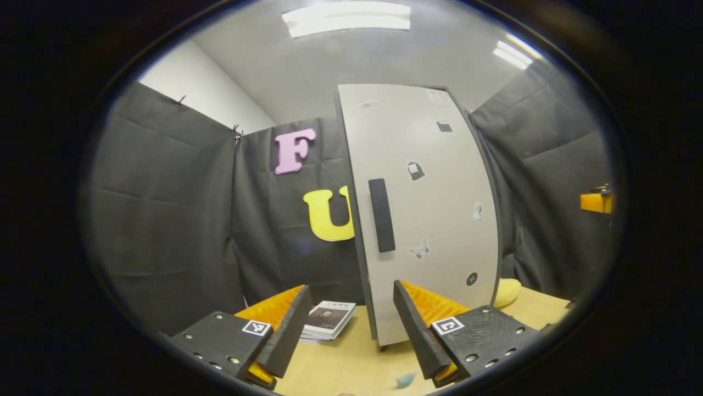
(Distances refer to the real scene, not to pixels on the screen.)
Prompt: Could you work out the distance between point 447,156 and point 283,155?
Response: 102.3 centimeters

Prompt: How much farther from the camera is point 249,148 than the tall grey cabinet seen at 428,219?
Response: 76.1 centimeters

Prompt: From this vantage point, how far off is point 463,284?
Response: 33.4 centimeters

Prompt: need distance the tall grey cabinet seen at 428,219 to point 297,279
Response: 88.4 centimeters

